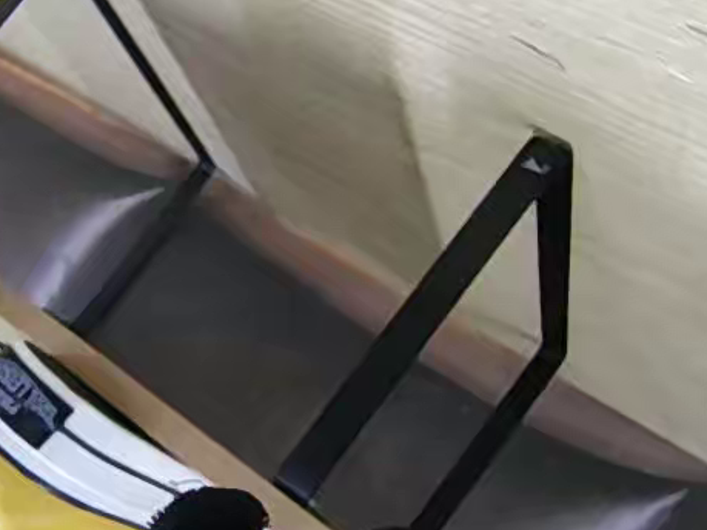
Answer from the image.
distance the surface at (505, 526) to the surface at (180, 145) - 33.4 centimetres.
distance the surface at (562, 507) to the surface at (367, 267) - 18.8 centimetres.
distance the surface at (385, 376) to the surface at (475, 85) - 10.6 centimetres.
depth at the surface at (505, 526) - 47.0 centimetres.
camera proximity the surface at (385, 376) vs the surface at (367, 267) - The surface at (385, 376).
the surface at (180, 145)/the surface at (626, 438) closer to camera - The surface at (626, 438).
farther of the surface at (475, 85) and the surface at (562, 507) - The surface at (562, 507).
